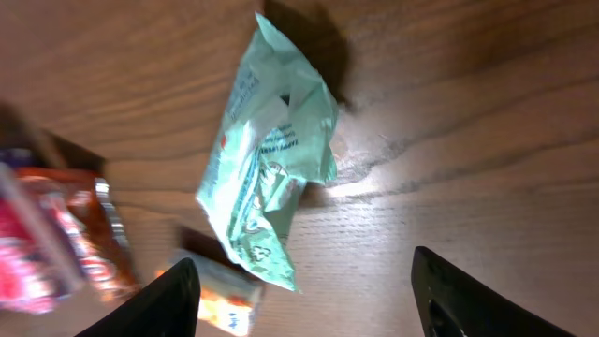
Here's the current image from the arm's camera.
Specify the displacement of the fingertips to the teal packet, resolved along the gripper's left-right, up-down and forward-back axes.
0.9cm to the left, 2.9cm up and 3.1cm forward

